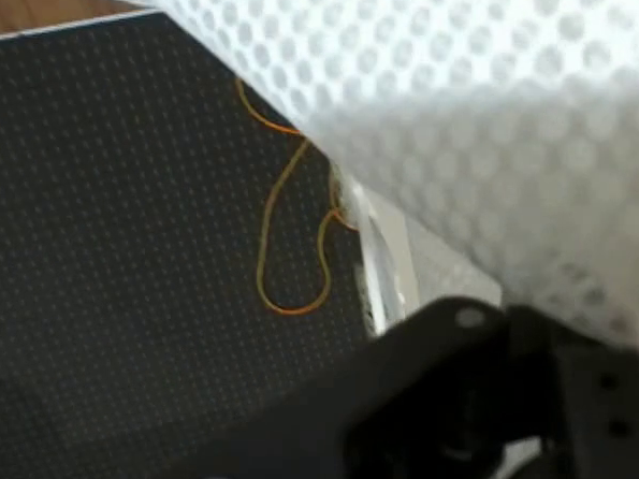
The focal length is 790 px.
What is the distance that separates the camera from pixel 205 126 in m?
1.433

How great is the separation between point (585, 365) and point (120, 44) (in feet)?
4.435

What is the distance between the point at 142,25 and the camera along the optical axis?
1.343 m

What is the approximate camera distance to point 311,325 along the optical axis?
5.499 ft

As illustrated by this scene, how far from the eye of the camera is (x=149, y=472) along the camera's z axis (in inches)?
71.95

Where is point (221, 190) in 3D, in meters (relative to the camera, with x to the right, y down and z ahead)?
(-0.174, -0.091, 1.498)

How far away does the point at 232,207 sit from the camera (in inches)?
59.75

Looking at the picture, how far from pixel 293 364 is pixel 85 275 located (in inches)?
17.76

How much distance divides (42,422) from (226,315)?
1.423 feet

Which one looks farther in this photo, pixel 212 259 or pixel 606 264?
pixel 212 259

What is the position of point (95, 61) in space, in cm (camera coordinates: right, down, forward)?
(-36.4, -29.6, 137.2)

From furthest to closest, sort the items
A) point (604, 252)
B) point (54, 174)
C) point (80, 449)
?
point (80, 449), point (54, 174), point (604, 252)

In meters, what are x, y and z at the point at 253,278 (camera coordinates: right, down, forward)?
(-0.123, 0.076, 1.602)

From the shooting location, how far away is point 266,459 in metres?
0.096

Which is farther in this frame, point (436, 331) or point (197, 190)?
point (197, 190)

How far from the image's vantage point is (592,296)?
0.116 metres

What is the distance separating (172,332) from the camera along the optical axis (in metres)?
1.651

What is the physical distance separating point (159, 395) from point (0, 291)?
1.218 feet

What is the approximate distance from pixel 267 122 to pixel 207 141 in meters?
0.110

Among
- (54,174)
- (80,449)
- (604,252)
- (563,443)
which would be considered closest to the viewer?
(563,443)

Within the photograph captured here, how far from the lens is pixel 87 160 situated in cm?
145.7

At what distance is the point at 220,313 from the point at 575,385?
156.2cm
